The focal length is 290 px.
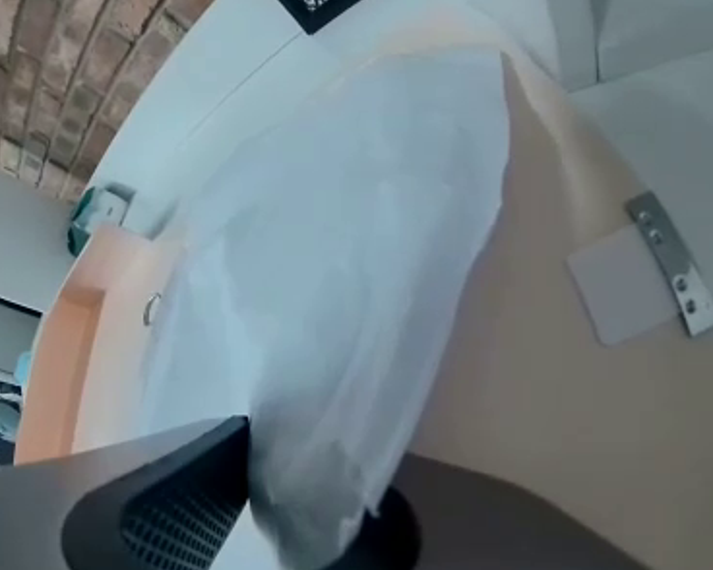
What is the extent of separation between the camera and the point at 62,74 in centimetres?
23.5

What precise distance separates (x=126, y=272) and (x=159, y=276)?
93 millimetres

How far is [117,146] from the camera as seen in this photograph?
310mm

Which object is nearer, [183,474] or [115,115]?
[183,474]

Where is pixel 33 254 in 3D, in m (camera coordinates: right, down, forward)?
(-0.587, -0.057, 0.331)

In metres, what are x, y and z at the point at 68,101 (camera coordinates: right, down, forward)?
(-0.438, -0.313, 0.276)

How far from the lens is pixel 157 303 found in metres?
0.188

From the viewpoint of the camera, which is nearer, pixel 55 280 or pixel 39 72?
pixel 39 72

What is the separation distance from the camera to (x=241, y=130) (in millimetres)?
231

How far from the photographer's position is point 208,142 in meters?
0.272

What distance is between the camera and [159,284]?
0.200m

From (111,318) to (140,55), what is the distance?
36.2 centimetres

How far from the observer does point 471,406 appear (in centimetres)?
8.4

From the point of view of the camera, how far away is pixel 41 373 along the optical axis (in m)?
0.205

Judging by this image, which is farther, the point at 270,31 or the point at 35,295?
the point at 35,295

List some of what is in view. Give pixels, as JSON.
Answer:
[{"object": "small metal clasp", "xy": [665, 258]}]

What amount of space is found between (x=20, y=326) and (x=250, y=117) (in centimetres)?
264.5

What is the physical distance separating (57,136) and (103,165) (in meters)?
0.169
